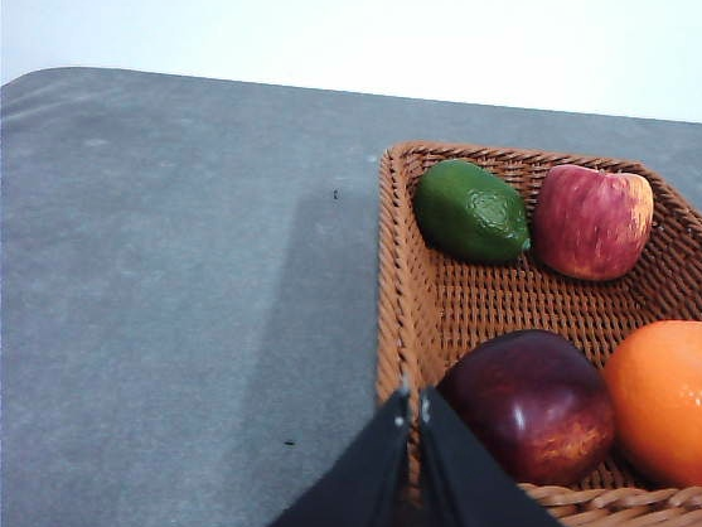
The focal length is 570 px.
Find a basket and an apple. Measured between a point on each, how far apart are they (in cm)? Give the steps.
Basket: pixel (441, 303), depth: about 33.4 cm
Apple: pixel (592, 217), depth: about 33.2 cm
Gap across the image: about 10.1 cm
Depth gap = 33.4 - 33.2 = 0.2 cm
Distance = sqrt(gap across the image^2 + depth gap^2) = sqrt(10.1^2 + 0.2^2) = 10.1 cm
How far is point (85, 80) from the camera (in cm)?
63.5
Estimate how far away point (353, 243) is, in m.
0.402
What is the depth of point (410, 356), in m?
0.215
